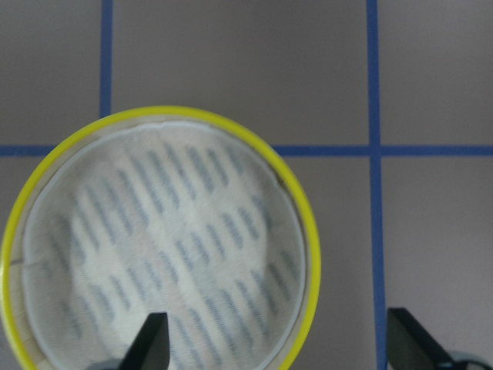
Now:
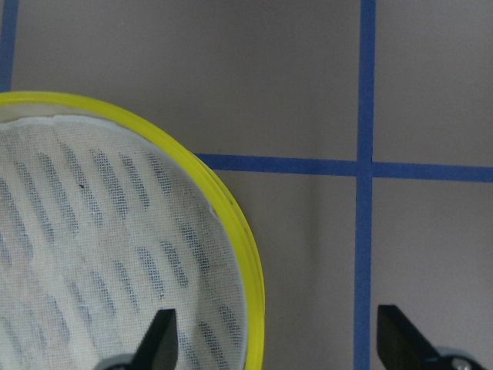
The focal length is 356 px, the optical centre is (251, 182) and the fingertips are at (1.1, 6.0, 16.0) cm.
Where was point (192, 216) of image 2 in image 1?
[260, 188]
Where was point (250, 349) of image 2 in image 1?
[310, 277]
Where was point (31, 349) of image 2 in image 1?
[152, 290]
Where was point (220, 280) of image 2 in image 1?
[281, 234]
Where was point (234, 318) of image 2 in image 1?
[293, 259]
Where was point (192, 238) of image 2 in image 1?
[260, 205]
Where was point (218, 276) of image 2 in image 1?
[279, 231]
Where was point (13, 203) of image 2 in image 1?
[132, 187]
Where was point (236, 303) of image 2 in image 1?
[293, 248]
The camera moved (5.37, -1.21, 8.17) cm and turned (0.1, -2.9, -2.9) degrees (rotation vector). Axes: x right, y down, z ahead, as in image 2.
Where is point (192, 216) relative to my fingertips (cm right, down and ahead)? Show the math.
Match in image 1: (260, 188)
Lens distortion: small
Corrected for the turn = (260, 188) rotated by (-0.1, 2.9, 2.9) degrees = (278, 190)
Disparity in x = 278 - 192 = 86 px
Pixels from centre = 278 - 251 = 27 px
Depth = (focal length * move right - pixels from centre * move ahead) / disparity = (356 * 5.37 - 27 * 8.17) / 86 = (1911.72 - 220.59) / 86 = 1691.13 / 86 = 19.7 cm
Right of the camera = (x - centre x) * depth / focal length = (192 - 251) * 19.7 / 356 = -3.3 cm
Down from the camera = (y - centre y) * depth / focal length = (216 - 182) * 19.7 / 356 = 1.9 cm
Offset = (right, down, depth) - fingertips = (-3.3, 1.9, 19.7) - (1.1, 6.0, 16.0) = (-4.4, -4.1, 3.7) cm
Between the fingers? no
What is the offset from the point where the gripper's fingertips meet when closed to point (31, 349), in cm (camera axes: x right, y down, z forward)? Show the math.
Match in image 1: (152, 290)
Lens distortion: small
Corrected for the turn = (152, 290) rotated by (-0.1, 2.9, 2.9) degrees = (166, 285)
Disparity in x = 166 - 31 = 135 px
Pixels from centre = 166 - 251 = -85 px
Depth = (focal length * move right - pixels from centre * move ahead) / disparity = (356 * 5.37 - (-85) * 8.17) / 135 = (1911.72 - (-694.45)) / 135 = 2606.17 / 135 = 19.3 cm
Right of the camera = (x - centre x) * depth / focal length = (31 - 251) * 19.3 / 356 = -11.9 cm
Down from the camera = (y - centre y) * depth / focal length = (349 - 182) * 19.3 / 356 = 9.1 cm
Offset = (right, down, depth) - fingertips = (-11.9, 9.1, 19.3) - (1.1, 6.0, 16.0) = (-13.0, 3.1, 3.3) cm
Between the fingers? no
